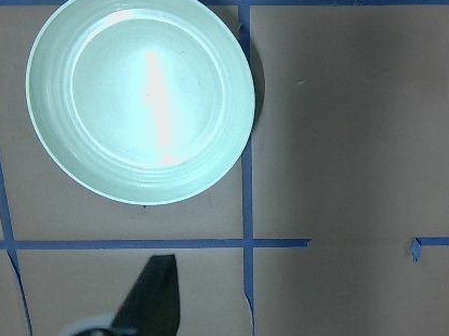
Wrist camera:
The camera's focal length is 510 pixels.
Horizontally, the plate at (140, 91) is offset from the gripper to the left.
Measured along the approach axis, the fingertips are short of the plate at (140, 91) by 30.7 cm.
